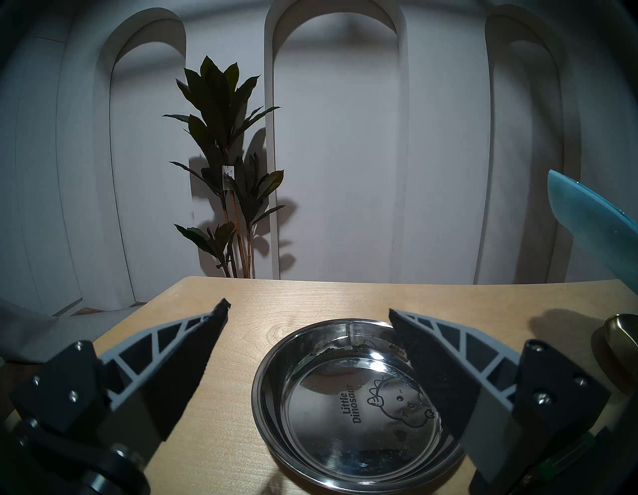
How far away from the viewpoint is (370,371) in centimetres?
26.5

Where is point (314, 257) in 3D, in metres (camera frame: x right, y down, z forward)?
(0.002, 0.079, 1.705)

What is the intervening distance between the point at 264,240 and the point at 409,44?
141.3 centimetres

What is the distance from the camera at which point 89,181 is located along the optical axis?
4.896 ft

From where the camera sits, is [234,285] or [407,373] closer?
[407,373]

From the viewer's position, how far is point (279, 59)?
1389 millimetres

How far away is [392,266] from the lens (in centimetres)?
163.5

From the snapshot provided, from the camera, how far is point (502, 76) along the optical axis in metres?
1.299

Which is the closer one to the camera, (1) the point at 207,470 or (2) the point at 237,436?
(1) the point at 207,470

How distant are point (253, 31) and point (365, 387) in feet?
5.578

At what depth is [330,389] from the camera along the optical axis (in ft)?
0.794

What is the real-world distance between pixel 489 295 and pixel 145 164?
2072 millimetres

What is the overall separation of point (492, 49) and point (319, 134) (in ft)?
4.352

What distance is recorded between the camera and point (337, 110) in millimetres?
1447

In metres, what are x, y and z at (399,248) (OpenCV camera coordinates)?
(0.529, 0.014, 1.490)

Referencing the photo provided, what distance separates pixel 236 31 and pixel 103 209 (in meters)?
1.526

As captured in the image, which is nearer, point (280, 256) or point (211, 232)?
point (211, 232)

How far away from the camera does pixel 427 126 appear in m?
1.265

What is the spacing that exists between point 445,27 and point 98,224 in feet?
8.630

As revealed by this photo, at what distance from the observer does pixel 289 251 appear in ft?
5.615

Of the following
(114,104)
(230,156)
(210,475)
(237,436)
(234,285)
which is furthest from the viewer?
(114,104)

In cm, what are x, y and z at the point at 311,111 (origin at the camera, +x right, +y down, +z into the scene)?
(-2.1, -83.9, 146.2)

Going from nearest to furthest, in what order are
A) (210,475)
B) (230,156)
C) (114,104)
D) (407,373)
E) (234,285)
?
1. (210,475)
2. (407,373)
3. (234,285)
4. (230,156)
5. (114,104)
